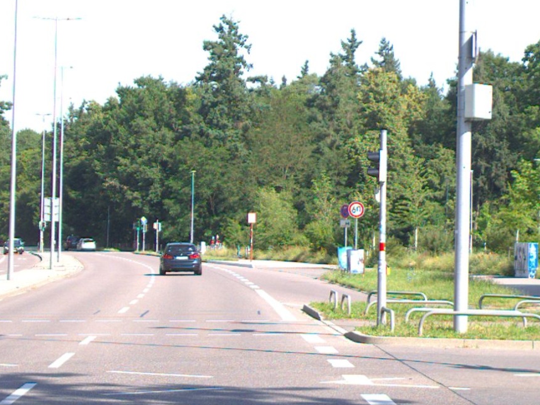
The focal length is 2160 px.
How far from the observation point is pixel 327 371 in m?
25.1

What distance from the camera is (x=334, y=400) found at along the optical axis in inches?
808

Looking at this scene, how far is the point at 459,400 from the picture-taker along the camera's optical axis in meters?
20.7

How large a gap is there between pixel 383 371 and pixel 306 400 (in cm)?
455

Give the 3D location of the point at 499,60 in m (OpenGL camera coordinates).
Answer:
(3.50, 2.15, -32.89)

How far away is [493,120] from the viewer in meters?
32.8

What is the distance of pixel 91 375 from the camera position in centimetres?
2400

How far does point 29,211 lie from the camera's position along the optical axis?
74.3m

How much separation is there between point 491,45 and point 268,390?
12.5 metres

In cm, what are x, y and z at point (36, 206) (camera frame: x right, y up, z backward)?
(-805, -13, -7456)

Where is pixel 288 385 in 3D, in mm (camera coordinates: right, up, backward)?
(194, -1890, -22456)

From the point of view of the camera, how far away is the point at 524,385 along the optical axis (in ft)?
74.3

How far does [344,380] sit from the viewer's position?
2347cm

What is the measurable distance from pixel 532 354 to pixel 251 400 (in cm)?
984

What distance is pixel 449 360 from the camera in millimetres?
27328
